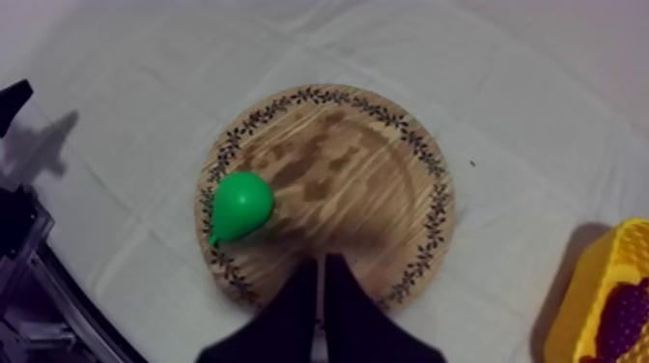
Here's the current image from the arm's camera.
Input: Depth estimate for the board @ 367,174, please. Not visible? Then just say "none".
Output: 451 millimetres
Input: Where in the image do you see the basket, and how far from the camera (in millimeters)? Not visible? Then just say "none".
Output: 579,310, 325 millimetres
